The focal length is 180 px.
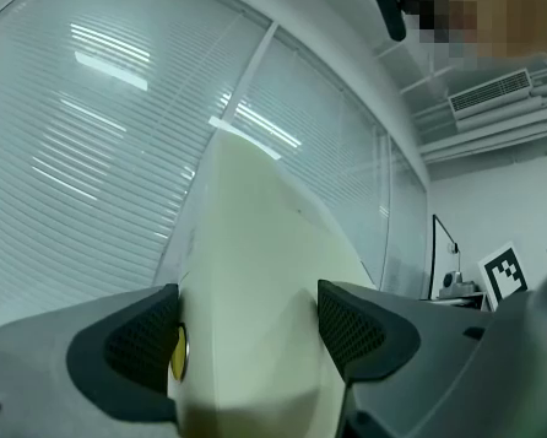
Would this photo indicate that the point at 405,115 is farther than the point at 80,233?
Yes

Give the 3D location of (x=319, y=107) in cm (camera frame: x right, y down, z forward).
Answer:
(23.4, -51.9, 78.4)

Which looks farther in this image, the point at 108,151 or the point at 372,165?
the point at 372,165

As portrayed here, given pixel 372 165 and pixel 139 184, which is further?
pixel 372 165

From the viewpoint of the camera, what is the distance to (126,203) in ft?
1.143

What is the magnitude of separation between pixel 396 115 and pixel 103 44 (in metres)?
2.057

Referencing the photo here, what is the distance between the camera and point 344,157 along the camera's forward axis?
0.857 m

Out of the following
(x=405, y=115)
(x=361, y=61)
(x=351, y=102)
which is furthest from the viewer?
(x=405, y=115)

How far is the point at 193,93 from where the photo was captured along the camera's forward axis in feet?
1.440

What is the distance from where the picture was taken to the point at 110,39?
10.40 inches

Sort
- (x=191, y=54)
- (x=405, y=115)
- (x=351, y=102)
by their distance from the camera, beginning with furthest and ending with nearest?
(x=405, y=115), (x=351, y=102), (x=191, y=54)

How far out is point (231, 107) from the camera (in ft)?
1.648

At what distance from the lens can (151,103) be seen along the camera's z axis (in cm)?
36.9

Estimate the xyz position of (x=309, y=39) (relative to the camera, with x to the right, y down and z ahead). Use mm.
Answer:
(251, -995, 772)

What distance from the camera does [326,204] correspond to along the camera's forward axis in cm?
75.8

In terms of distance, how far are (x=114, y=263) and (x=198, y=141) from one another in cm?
38.0

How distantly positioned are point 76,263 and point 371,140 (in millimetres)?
1451

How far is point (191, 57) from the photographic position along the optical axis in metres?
0.429

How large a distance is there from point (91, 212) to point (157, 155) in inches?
8.46

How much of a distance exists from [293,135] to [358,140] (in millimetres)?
517

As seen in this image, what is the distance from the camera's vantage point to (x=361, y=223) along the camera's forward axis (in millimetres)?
907

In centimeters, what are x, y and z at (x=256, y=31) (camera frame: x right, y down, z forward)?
(-4.0, -85.6, 59.7)

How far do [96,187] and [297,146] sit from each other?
25.92 inches
